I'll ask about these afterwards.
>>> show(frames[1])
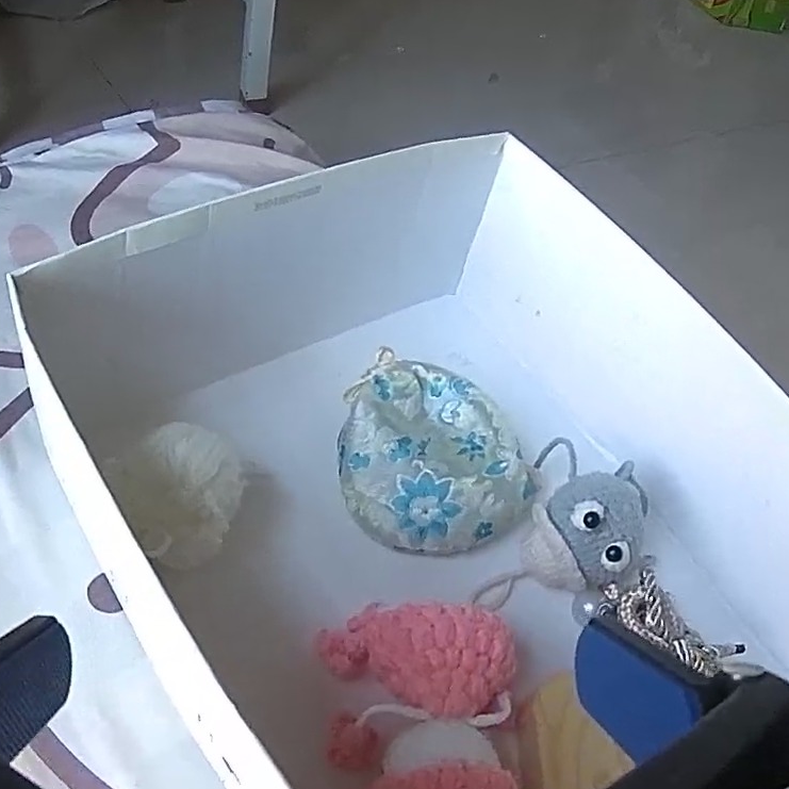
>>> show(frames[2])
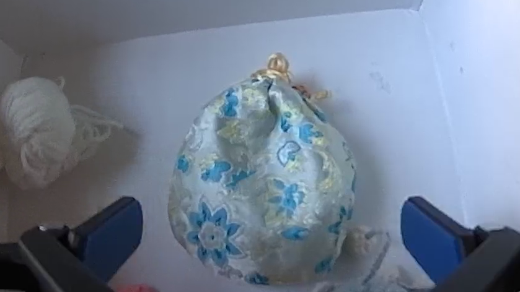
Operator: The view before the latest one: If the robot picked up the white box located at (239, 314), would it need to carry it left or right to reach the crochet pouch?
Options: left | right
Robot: right
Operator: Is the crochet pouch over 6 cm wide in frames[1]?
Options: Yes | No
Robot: Yes
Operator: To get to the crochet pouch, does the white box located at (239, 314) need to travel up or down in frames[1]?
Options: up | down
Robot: down
